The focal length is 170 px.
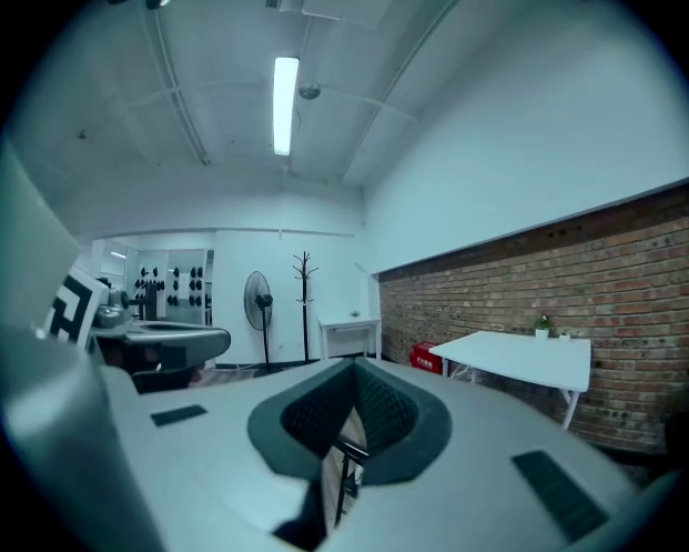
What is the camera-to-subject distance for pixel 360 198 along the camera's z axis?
3050mm

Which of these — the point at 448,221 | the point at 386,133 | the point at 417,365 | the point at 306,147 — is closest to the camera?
the point at 448,221

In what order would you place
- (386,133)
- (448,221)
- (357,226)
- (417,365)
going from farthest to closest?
(357,226) > (386,133) > (417,365) > (448,221)

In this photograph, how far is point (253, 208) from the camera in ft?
8.096

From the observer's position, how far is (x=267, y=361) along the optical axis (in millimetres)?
2078

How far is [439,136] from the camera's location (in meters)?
1.198

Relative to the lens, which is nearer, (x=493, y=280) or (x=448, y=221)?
(x=493, y=280)

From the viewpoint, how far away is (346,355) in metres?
2.619

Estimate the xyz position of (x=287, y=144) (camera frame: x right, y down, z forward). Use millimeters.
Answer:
(-718, -1619, 1713)

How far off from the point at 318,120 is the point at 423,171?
5.008 feet

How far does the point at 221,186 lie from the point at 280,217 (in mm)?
1262

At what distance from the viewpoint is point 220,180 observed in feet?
7.689

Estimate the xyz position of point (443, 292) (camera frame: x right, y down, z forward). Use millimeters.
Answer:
(985, 168, 1508)

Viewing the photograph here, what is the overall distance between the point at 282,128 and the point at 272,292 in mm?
2155

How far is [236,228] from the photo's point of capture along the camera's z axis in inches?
92.94

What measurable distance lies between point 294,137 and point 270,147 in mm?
611

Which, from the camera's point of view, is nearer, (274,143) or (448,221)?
(448,221)

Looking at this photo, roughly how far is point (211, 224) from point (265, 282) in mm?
1376

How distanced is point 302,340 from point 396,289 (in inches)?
63.37

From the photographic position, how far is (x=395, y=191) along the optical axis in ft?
6.618

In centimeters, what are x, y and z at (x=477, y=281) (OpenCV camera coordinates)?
(109.3, 4.7, 114.5)

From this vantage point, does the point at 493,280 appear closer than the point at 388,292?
Yes

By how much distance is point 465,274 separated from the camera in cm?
126.1
